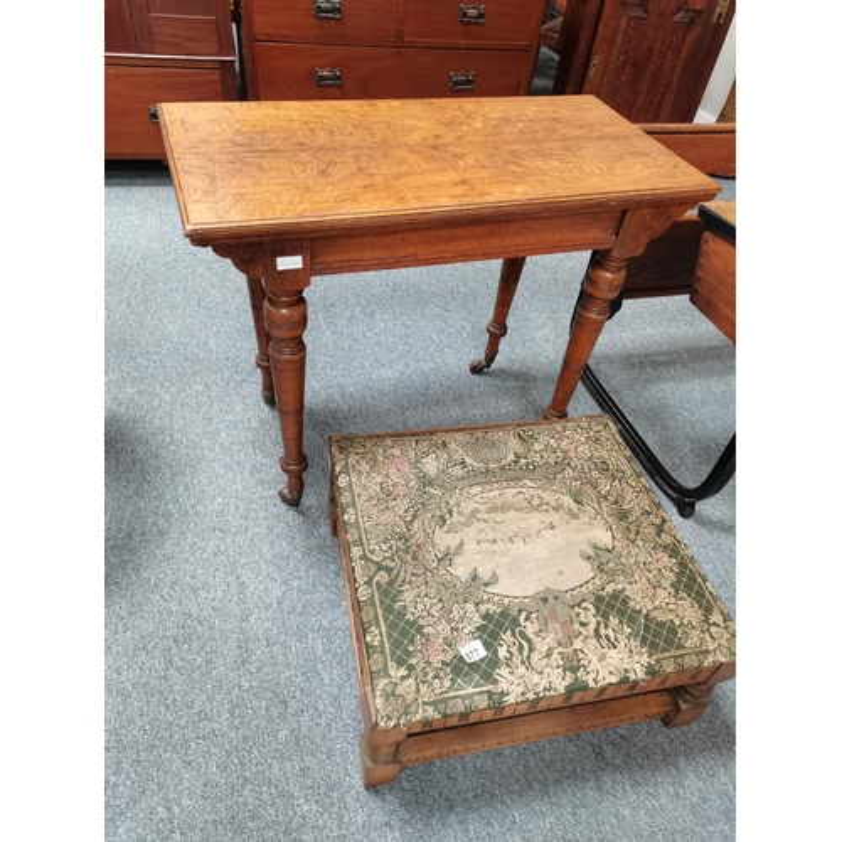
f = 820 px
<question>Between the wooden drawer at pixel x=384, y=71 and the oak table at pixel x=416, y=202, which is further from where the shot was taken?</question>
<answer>I think the wooden drawer.</answer>
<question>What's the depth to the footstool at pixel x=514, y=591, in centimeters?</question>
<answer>The depth is 122.1 cm.</answer>
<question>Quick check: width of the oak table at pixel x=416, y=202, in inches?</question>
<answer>Close to 35.1 in.</answer>
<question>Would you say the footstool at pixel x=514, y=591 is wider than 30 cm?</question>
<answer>yes</answer>
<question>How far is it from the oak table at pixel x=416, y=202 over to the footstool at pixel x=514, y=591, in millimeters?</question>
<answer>I get 615 mm.</answer>
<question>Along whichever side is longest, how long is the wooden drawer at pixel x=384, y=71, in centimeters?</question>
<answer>85.1 cm end to end.</answer>
